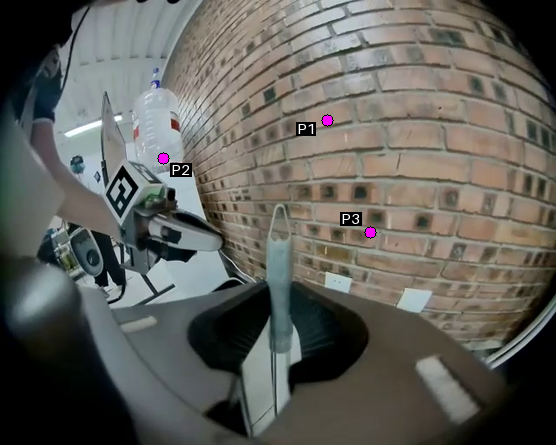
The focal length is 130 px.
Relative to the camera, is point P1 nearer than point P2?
yes
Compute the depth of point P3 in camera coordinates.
about 28.6 cm
